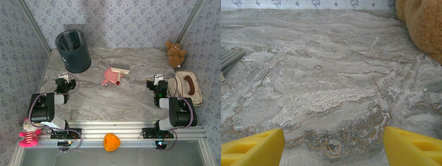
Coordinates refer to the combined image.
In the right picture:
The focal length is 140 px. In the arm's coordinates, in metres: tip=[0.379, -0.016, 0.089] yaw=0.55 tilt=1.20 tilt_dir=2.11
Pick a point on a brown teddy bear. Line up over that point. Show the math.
Brown teddy bear: at (424, 24)
Going straight down, the gripper lands at: (332, 161)
Error right in the image ≈ 0.165 m
Error up in the image ≈ 0.196 m
Image right, in the arm's axes = (cos(yaw), sin(yaw)) = (cos(0.55), sin(0.55)) = (0.853, 0.523)
Image up, in the arm's axes = (-sin(yaw), cos(yaw)) = (-0.523, 0.853)
Move = error right · image right + error up · image up = 0.165 · (0.853, 0.523) + 0.196 · (-0.523, 0.853) = (0.038, 0.253) m
Goal = tip + move = (0.379, -0.016) + (0.038, 0.253) = (0.417, 0.237) m
Length of the move = √(0.038² + 0.253²) = 0.256 m
Lined up before moving (within 0.02 m)? 0.256 ≥ 0.02, so no
